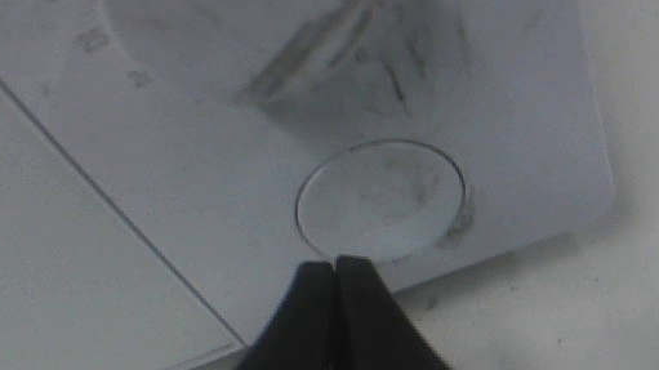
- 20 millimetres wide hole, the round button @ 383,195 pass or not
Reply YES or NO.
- NO
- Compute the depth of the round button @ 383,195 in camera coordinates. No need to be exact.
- Its depth is about 5 inches.
